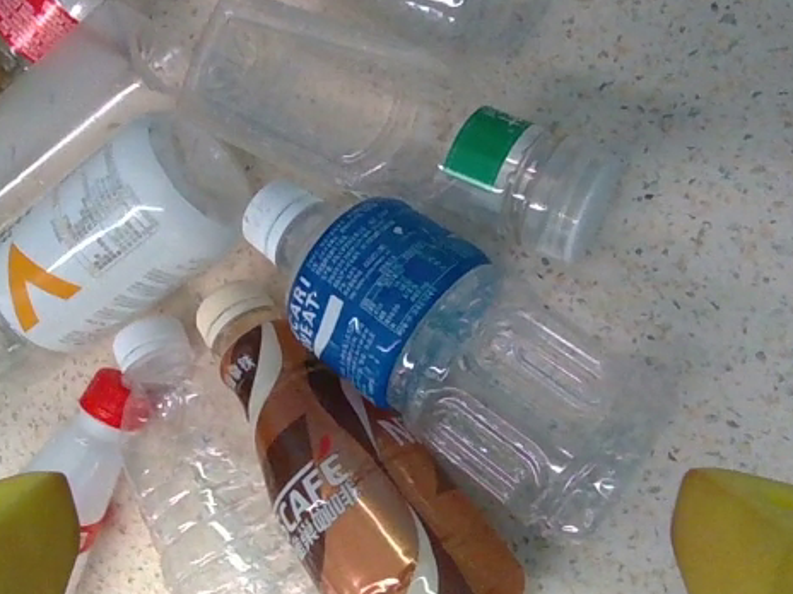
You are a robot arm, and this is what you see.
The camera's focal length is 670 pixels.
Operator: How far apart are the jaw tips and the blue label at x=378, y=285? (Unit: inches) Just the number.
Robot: 4.7
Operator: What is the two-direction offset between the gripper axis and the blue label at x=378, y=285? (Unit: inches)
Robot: right by 0.1, down by 1.1
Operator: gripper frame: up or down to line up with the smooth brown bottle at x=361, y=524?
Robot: down
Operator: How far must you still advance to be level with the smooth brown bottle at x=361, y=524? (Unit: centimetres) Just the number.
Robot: 8.1
